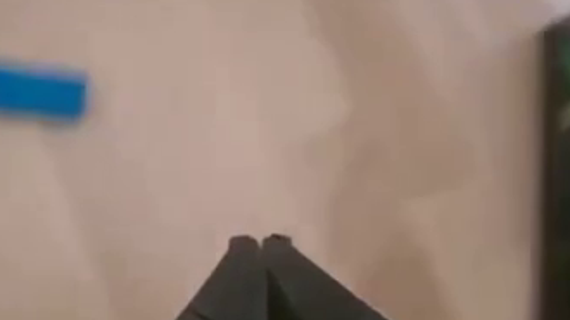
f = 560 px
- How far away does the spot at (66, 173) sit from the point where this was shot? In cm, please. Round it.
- 23cm
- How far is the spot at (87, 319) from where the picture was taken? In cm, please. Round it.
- 22cm
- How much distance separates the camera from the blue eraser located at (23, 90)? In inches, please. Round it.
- 9in
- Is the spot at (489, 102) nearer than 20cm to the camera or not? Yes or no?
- no
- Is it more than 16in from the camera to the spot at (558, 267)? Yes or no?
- no
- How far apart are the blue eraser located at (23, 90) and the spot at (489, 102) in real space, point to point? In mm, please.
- 228mm
